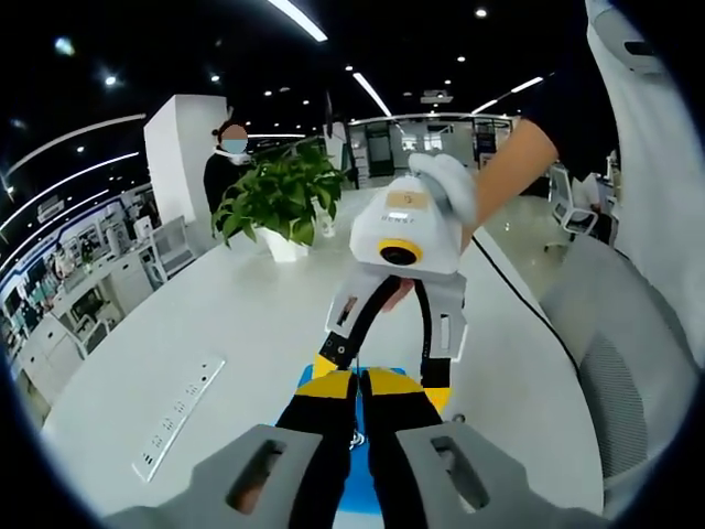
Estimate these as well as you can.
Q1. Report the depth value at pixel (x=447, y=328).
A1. 6.1 inches.

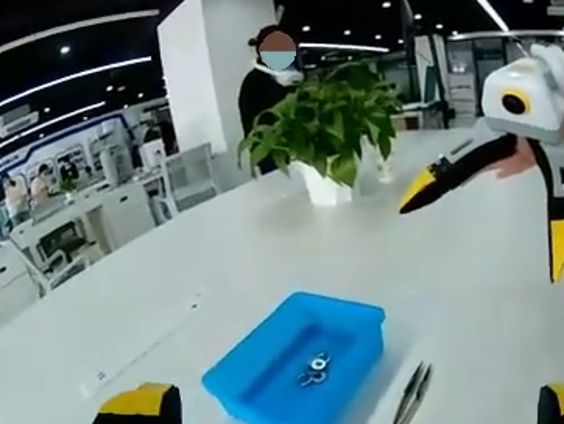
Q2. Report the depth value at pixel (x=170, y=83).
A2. 137.5 inches.

